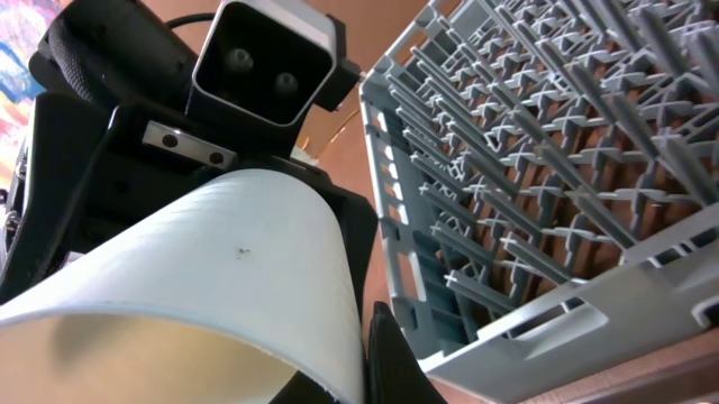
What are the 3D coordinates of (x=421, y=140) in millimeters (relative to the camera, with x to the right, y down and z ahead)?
(80, -72, 443)

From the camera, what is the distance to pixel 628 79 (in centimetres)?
31.5

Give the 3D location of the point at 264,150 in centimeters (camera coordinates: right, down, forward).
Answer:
(-4.3, -2.3, 17.0)

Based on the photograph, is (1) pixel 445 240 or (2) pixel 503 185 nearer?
(1) pixel 445 240

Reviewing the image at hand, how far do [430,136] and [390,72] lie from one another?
155 millimetres

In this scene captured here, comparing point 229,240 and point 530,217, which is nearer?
point 229,240

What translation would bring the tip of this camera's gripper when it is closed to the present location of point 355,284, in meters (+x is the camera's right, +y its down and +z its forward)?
(0.000, -0.001, 0.052)

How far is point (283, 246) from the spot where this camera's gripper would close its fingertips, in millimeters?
31

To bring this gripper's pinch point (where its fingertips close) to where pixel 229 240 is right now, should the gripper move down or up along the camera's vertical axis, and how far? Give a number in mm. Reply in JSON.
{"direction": "up", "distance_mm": 26}

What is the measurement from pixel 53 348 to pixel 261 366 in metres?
0.053

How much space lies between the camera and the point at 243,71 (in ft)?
0.444

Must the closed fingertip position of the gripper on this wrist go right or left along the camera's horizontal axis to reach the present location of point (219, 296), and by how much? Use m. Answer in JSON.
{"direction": "left", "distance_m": 0.023}

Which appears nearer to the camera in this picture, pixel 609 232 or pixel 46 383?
pixel 46 383

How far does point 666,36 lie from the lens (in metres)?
0.261

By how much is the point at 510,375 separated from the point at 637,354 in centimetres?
8.2

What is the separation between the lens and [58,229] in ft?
0.323

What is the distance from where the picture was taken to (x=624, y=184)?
0.957 ft

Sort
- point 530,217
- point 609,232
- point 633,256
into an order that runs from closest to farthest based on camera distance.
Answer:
point 633,256 → point 609,232 → point 530,217

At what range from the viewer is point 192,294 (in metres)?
0.061

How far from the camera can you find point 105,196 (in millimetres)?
153

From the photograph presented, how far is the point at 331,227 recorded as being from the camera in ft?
0.398

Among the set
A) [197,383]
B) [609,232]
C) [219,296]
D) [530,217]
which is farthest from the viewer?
[530,217]

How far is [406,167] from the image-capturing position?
0.484 meters

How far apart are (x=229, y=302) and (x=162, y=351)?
6.0 cm

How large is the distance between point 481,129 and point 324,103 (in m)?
0.333

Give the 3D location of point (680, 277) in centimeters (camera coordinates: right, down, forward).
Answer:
(17.4, 4.2, 19.4)

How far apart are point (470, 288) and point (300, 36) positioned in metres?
0.230
